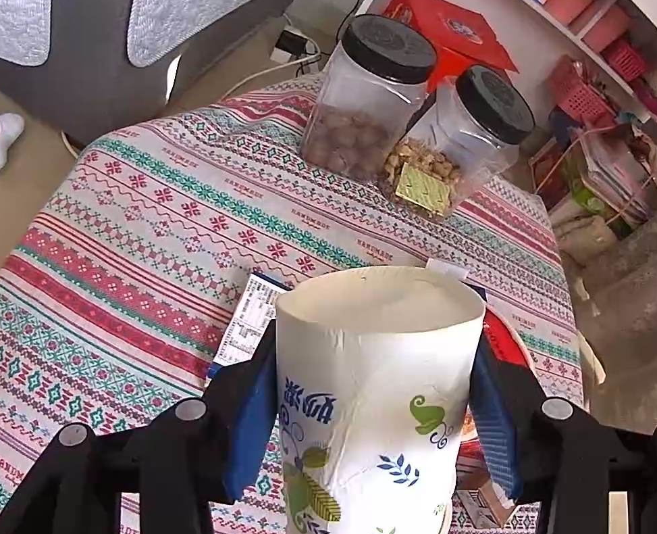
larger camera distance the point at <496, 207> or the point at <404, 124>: the point at <496, 207>
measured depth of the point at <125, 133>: 361 mm
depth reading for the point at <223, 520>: 243 mm
